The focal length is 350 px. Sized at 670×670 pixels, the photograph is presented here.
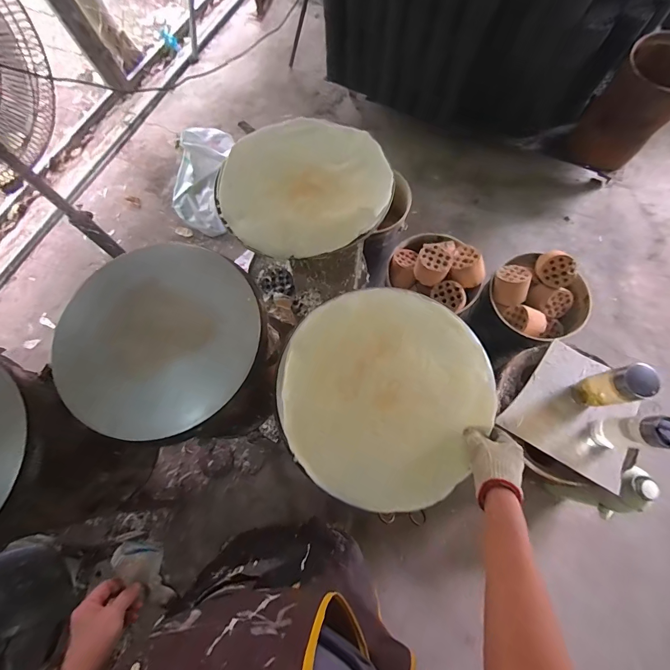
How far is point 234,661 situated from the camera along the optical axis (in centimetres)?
28.8

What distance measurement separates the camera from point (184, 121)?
204.7cm

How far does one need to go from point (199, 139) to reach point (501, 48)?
1.35 metres

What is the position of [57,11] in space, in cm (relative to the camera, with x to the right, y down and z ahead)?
(-147.4, -171.9, 185.4)

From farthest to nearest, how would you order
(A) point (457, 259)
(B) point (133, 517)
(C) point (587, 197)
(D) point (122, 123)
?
(D) point (122, 123)
(C) point (587, 197)
(B) point (133, 517)
(A) point (457, 259)

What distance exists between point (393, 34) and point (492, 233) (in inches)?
38.97

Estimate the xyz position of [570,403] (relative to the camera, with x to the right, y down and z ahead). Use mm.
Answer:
(623, 181, 924)

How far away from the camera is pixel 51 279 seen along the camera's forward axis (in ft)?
5.58

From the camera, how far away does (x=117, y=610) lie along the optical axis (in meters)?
0.45

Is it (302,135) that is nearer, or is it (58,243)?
(302,135)

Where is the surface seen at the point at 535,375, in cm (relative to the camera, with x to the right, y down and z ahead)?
(54.8, 11.2, 95.5)

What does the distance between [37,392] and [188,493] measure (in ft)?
2.86

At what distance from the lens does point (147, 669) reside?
265mm

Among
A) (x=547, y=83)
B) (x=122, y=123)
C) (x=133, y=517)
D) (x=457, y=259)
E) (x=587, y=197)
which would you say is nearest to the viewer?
(x=457, y=259)

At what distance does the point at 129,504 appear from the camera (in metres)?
1.11

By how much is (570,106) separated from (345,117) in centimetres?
112.8

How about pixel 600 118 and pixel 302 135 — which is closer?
pixel 302 135

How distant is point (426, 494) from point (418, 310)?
31.8 centimetres

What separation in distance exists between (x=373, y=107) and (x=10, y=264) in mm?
2015

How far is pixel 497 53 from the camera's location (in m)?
1.45

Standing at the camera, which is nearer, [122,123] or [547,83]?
[547,83]

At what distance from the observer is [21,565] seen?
953 millimetres

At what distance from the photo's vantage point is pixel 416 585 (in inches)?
49.81
